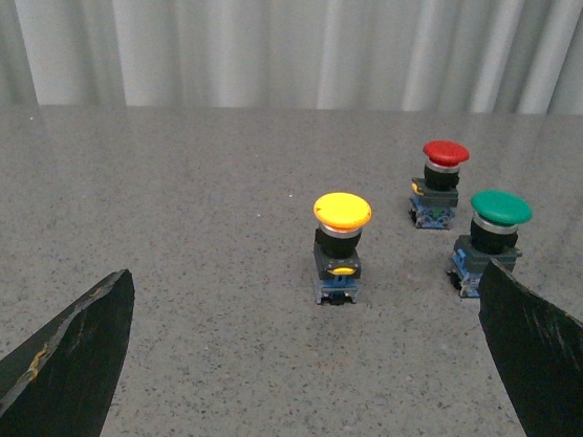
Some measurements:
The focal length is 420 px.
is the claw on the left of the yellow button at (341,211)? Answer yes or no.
Yes
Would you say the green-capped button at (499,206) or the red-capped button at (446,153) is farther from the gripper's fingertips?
The red-capped button
